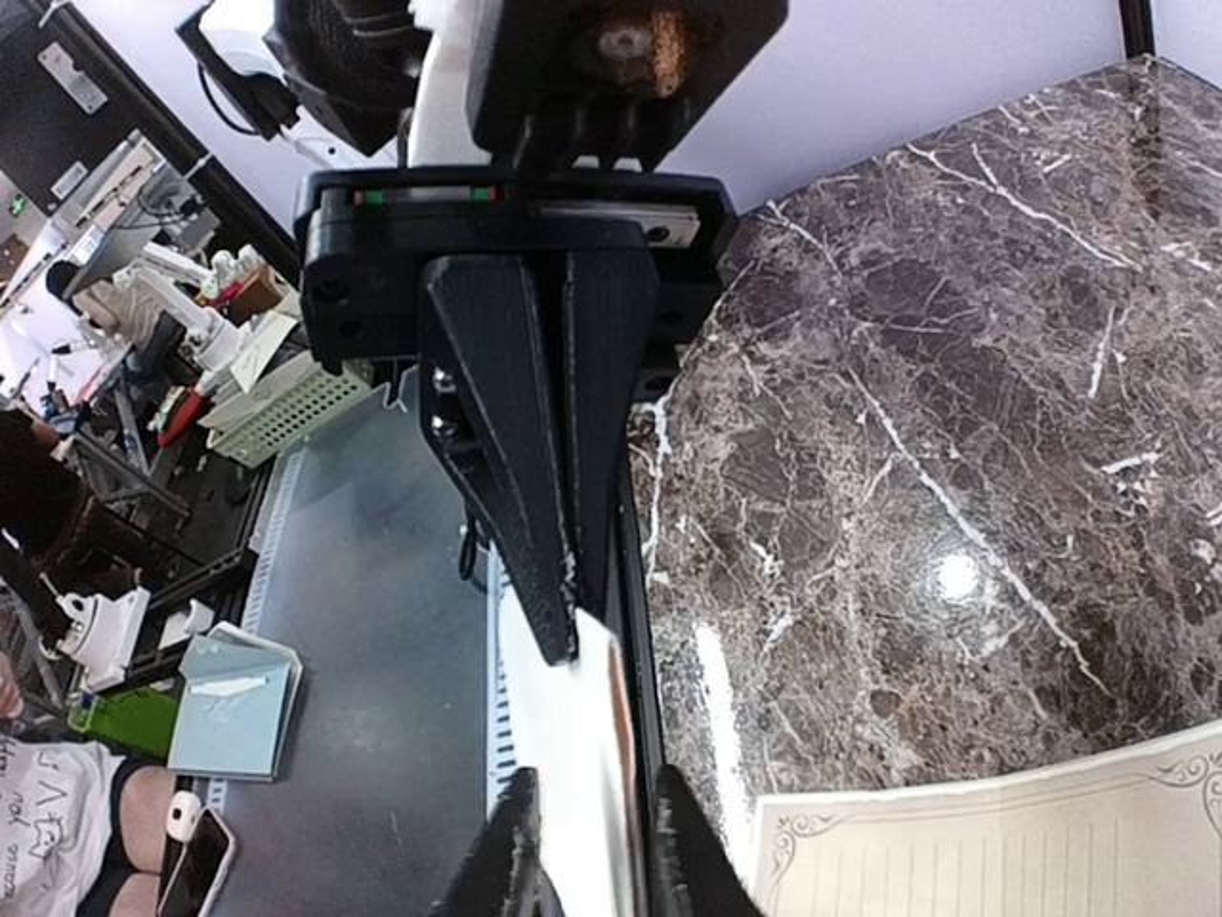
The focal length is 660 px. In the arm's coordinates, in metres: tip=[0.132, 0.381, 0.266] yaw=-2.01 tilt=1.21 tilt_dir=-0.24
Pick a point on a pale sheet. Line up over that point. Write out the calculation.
Pale sheet: at (863, 854)
Where the gripper would land: (622, 802)
Error right in the picture ≈ 0.011 m
Error up in the picture ≈ 0.003 m
Picture right, in the arm's axes = (cos(yaw), sin(yaw)) = (cos(-2.01), sin(-2.01)) = (-0.425, -0.905)
Picture up, in the arm's axes = (-sin(yaw), cos(yaw)) = (0.905, -0.425)
Move = error right × picture right + error up × picture up = 0.011 × (-0.425, -0.905) + 0.003 × (0.905, -0.425) = (-0.002, -0.011) m
New position = tip + move = (0.132, 0.381) + (-0.002, -0.011) = (0.130, 0.370) m
Length of the move = √((-0.002)² + (-0.011)²) = 0.011 m
Lined up before the move (within 0.02 m)? 0.011 < 0.02, so yes
